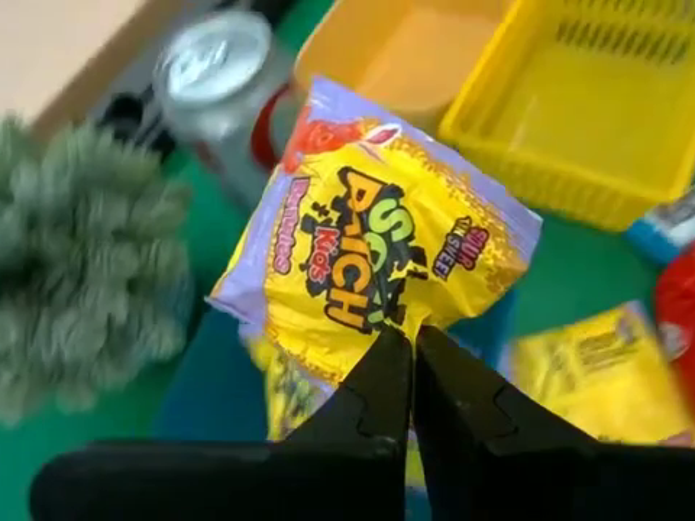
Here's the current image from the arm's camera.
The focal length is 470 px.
**Question:** Range to the point at (x=575, y=265) in mm? Digits only.
**Answer:** 252

**Question:** Report the depth value at the point at (x=144, y=280). I need it in mm. Digits only.
**Answer:** 207

**Question:** Estimate the distance between the camera and the point at (x=362, y=71). I need it in mm. Digits only.
**Answer:** 337

**Question:** I need to know: is the point at (x=529, y=343) over 500 millimeters from the camera? Return a boolean.
**Answer:** false

